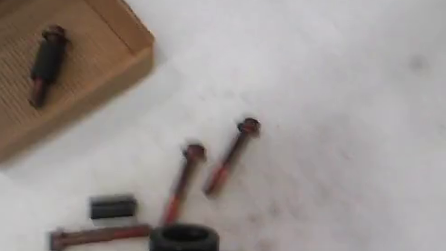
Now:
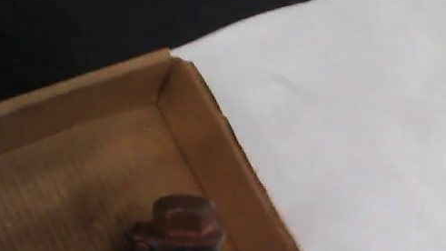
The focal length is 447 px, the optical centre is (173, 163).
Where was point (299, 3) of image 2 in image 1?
out of view
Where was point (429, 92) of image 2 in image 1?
out of view
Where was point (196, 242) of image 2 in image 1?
moved
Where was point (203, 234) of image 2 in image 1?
moved
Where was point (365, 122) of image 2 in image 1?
out of view
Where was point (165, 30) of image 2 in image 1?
out of view
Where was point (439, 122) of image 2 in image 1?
out of view
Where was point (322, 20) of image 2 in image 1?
out of view
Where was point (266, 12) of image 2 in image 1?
out of view
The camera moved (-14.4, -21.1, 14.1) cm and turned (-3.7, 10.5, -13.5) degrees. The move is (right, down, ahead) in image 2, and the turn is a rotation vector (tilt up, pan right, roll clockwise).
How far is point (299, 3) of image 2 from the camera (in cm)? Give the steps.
Same point in image 1: out of view, so can't triangulate
Depth ≈ 31.6 cm
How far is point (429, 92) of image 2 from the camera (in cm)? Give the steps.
Same point in image 1: out of view, so can't triangulate
Depth ≈ 33.4 cm
